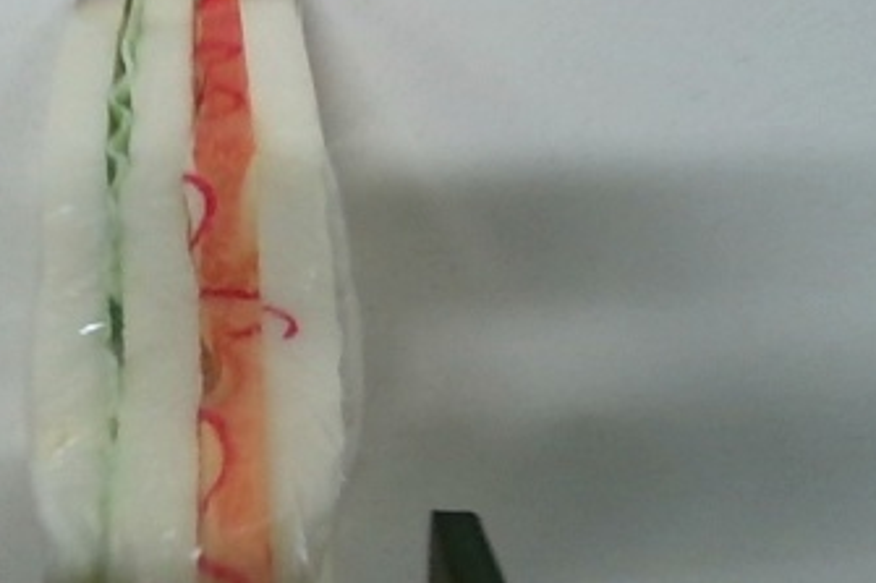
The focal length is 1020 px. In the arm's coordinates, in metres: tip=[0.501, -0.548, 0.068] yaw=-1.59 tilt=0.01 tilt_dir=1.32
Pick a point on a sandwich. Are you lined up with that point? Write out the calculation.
Sandwich: at (197, 396)
Spot straight below the gripper: (214, 547)
Error right in the image ≈ -0.002 m
Error up in the image ≈ 0.029 m
Image right, in the arm's axes = (cos(yaw), sin(yaw)) = (cos(-1.59), sin(-1.59)) = (-0.019, -1.000)
Image up, in the arm's axes = (-sin(yaw), cos(yaw)) = (1.000, -0.019)
Move = error right × image right + error up × image up = -0.002 × (-0.019, -1.000) + 0.029 × (1.000, -0.019) = (0.029, 0.001) m
Target = tip + move = (0.501, -0.548) + (0.029, 0.001) = (0.530, -0.547) m
Length of the move = √(0.029² + 0.001²) = 0.029 m
Lined up (within 0.02 m)? 0.029 ≥ 0.02, so no
